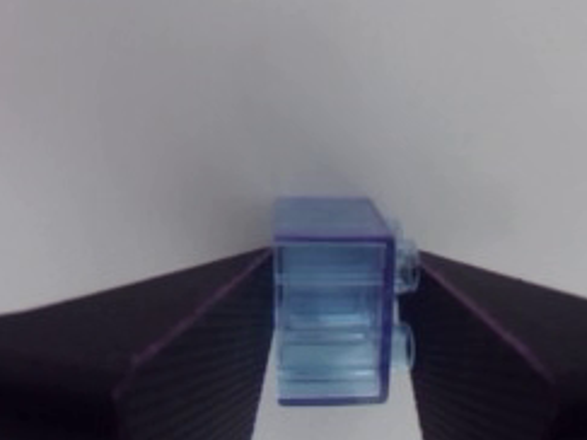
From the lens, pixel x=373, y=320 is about 9.7 centimetres away.
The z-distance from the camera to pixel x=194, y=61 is 10.9 centimetres.
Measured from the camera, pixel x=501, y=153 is 11.3 centimetres away.
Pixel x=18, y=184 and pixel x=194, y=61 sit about 5.1 centimetres from each other.
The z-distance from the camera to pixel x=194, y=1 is 10.6 centimetres.
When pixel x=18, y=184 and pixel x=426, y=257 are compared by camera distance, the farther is pixel x=18, y=184.
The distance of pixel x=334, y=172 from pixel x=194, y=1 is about 4.6 centimetres.
